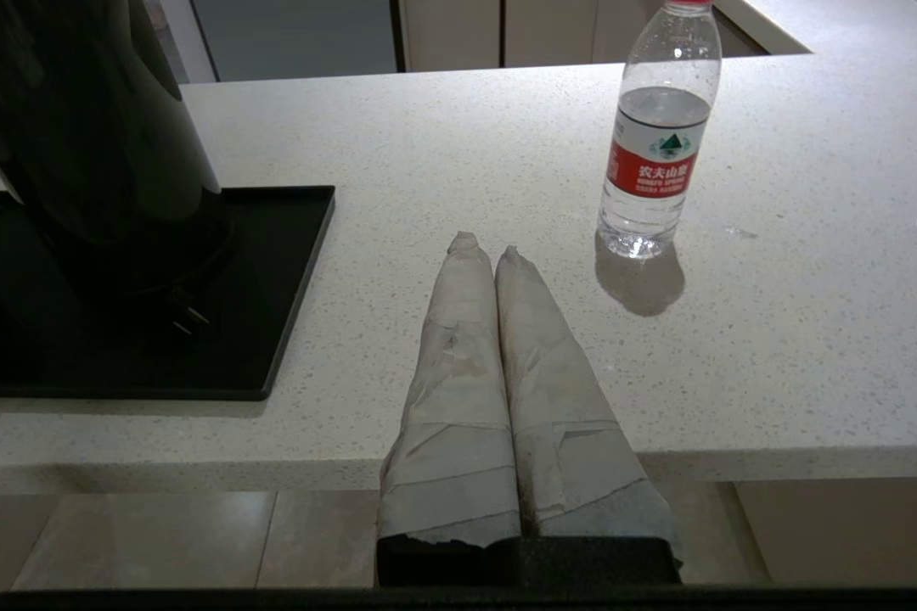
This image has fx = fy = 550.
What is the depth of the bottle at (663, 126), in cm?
36.2
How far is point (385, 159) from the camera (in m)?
0.563
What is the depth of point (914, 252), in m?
0.421
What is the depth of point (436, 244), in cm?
46.1
